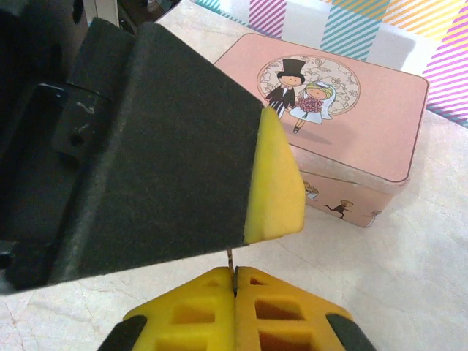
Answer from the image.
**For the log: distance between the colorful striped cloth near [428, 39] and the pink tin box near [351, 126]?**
240 mm

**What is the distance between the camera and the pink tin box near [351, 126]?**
289 mm

